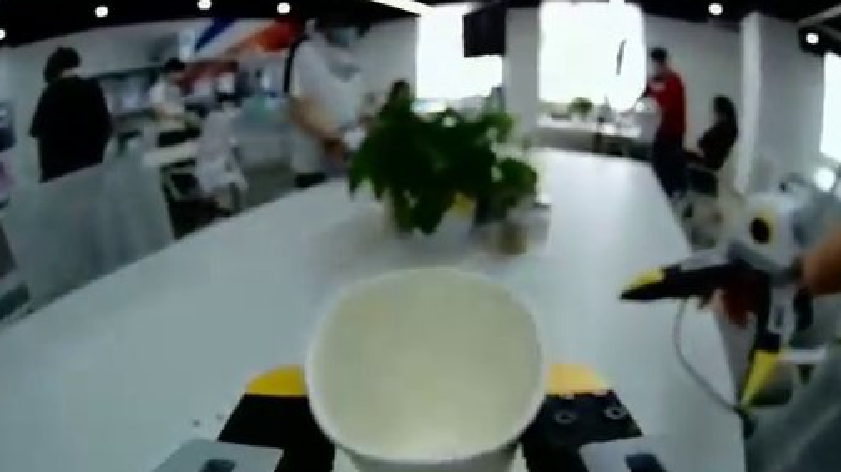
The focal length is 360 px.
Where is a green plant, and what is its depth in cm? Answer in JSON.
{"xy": [424, 162], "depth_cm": 60.9}
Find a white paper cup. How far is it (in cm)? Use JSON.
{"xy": [424, 357], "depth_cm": 10.1}
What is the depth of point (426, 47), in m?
5.618
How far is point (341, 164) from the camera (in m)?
1.397
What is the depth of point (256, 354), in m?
0.437
